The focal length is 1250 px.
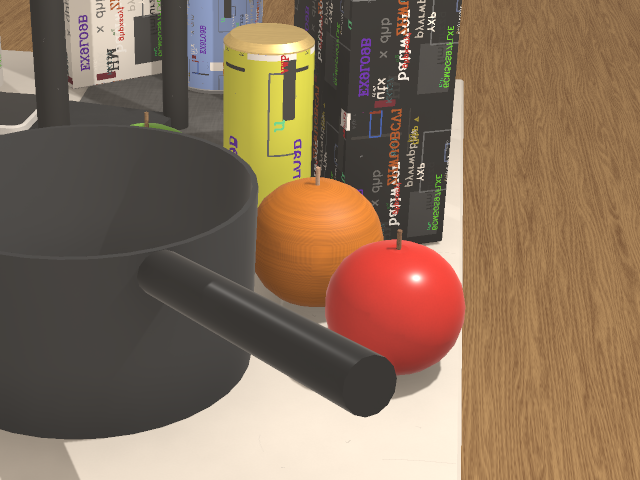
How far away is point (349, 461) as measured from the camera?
1.892 feet

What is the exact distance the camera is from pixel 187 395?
59.8 centimetres

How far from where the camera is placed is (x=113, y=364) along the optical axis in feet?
1.871

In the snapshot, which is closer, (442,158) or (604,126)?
(442,158)

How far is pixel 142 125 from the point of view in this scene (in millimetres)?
773

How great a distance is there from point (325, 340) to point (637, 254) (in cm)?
253.4

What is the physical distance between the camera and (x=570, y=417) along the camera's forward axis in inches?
88.19

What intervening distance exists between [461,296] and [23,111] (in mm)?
435

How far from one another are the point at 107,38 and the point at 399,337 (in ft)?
1.709

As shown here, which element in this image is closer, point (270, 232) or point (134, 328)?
point (134, 328)

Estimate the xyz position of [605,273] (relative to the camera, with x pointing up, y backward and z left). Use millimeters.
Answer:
(-74, -2769, -632)

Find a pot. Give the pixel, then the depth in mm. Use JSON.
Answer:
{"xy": [110, 311], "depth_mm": 557}

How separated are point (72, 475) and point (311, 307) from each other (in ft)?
0.641

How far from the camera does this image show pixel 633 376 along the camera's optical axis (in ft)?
7.793

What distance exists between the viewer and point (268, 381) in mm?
637

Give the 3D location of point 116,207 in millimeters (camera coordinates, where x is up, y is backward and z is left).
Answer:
(18, -712, 116)

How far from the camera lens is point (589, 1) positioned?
194.99 inches

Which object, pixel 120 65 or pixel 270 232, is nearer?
pixel 270 232
